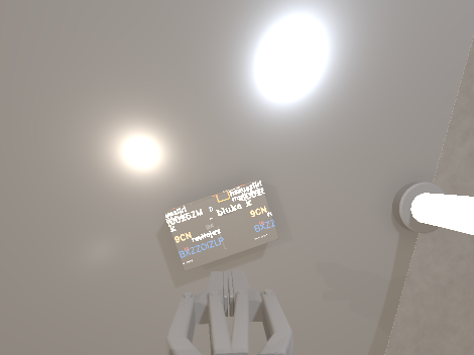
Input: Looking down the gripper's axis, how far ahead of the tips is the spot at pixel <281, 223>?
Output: 23.4 cm.
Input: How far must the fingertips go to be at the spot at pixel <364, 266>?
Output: 35.4 cm.
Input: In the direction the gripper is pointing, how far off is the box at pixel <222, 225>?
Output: 18.0 cm.
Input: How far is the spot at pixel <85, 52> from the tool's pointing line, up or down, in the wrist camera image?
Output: Up by 27.9 cm.
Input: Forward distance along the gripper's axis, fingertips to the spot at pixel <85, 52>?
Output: 24.6 cm.
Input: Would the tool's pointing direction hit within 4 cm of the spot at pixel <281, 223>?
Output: Nope.
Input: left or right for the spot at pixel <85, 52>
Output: Left.
